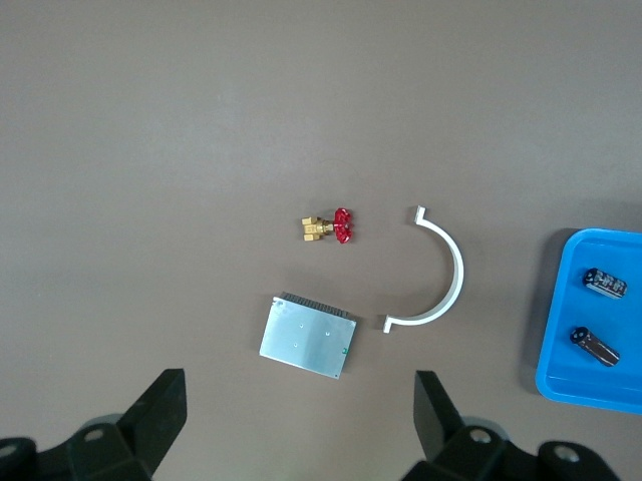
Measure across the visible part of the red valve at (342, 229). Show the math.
Actual size ≈ 5.0 cm
Edges: (342, 207), (342, 243)
Apparent size = 243 - 207 = 36 px
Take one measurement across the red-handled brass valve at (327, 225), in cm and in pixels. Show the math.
Actual size ≈ 7.2 cm
Edges: (303, 225), (351, 225)
Apparent size = 351 - 303 = 48 px
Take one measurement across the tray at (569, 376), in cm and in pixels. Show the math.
Actual size ≈ 26.5 cm
Edges: (588, 228), (588, 405)
Apparent size = 405 - 228 = 177 px
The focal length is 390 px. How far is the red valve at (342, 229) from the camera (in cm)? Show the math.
Distance = focal length · actual size / apparent size = 390 · 5.0 / 36 = 54.2 cm
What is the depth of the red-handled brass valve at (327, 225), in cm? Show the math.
Distance = focal length · actual size / apparent size = 390 · 7.2 / 48 = 58.5 cm
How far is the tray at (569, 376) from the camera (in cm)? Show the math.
Distance = focal length · actual size / apparent size = 390 · 26.5 / 177 = 58.4 cm
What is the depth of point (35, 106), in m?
0.61
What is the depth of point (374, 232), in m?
0.59
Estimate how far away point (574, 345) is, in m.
0.59
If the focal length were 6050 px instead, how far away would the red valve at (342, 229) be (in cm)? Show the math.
Distance = focal length · actual size / apparent size = 6050 · 5.0 / 36 = 840.3 cm
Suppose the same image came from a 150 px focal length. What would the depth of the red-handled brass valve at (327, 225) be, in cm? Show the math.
Distance = focal length · actual size / apparent size = 150 · 7.2 / 48 = 22.5 cm
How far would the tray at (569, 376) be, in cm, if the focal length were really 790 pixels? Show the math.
Distance = focal length · actual size / apparent size = 790 · 26.5 / 177 = 118.3 cm
